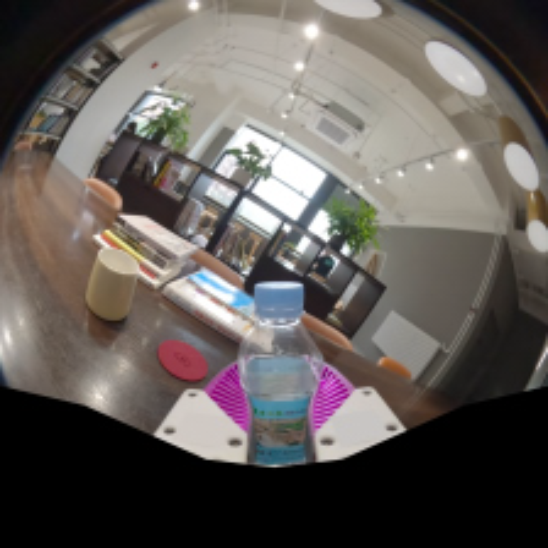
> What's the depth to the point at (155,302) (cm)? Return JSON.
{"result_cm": 39.6}
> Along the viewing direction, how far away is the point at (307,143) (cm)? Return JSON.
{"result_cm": 518.9}
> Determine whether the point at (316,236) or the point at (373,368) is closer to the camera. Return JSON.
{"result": "point at (373,368)"}
